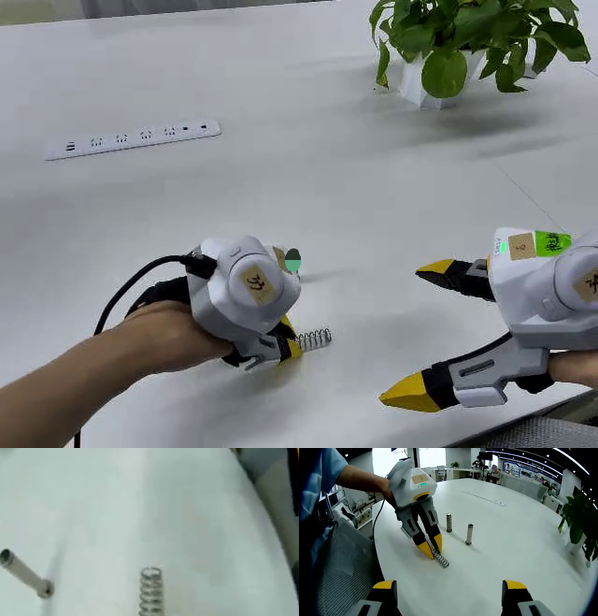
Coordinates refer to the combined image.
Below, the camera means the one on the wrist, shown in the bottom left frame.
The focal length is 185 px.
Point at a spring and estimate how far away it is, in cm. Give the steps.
Position in the image: (150, 594)
Opposite edges: (139, 602), (163, 603)
Size in pixels = √((163 - 139)² + (603 - 602)²) = 24 px
Physical size ≈ 1.6 cm
Depth = focal length × physical size / size in pixels = 185 × 1.6 / 24 = 12.3 cm
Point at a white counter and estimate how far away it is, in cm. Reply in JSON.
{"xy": [80, 478], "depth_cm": 21.3}
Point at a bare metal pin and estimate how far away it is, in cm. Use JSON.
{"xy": [25, 572], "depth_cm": 10.1}
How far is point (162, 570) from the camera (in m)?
0.143
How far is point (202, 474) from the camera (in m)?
0.214
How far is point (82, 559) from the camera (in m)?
0.150
